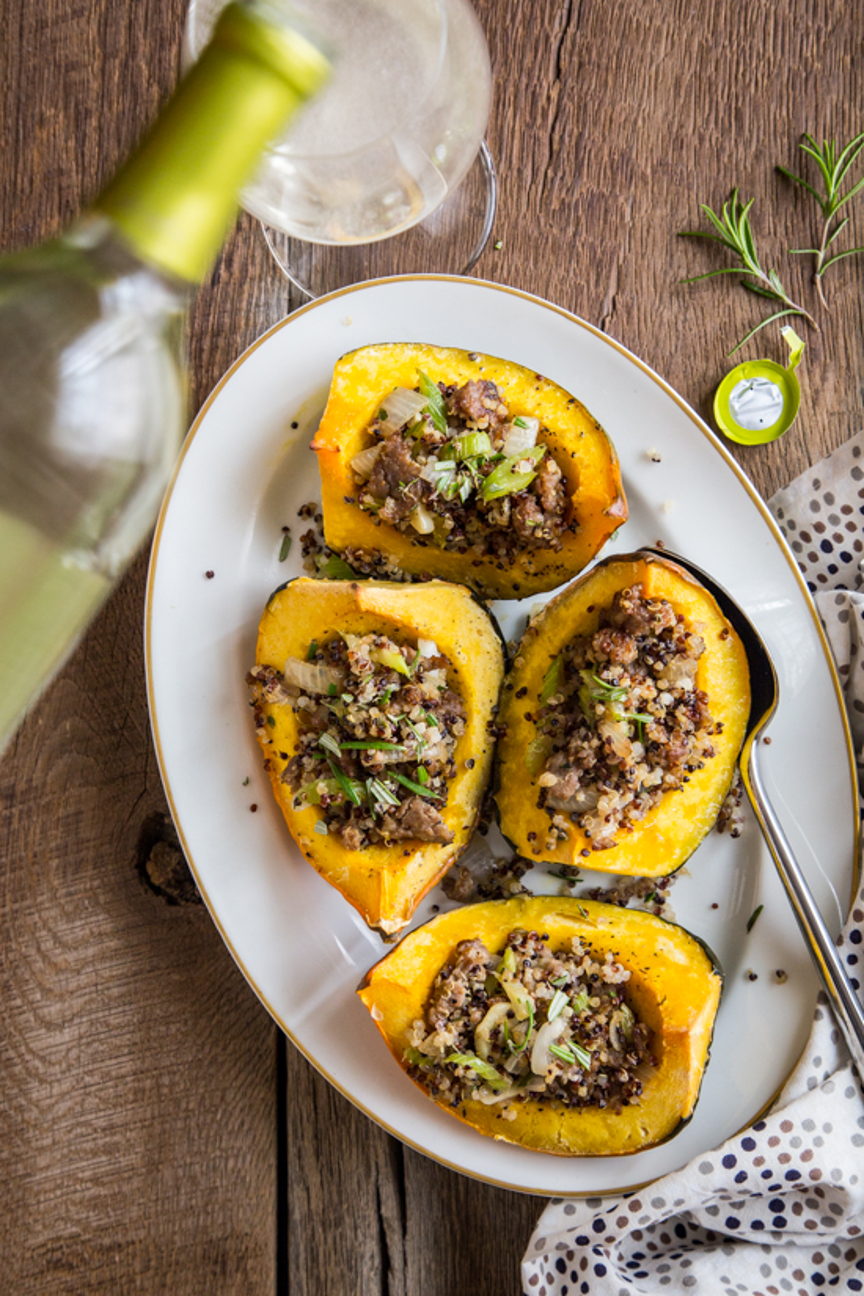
**Question:** the depth at the rosemary sprig at (748, 261)?
**Answer:** 19.7 in

**Question:** Estimate the distance between the camera and the green bottle cap at (761, 398).
**Answer:** 20.0 in

**Question:** Check whether the distance from the camera to the stuffed acorn squash half at (553, 1020) exceeds 23 in. True or false?
**Answer:** false

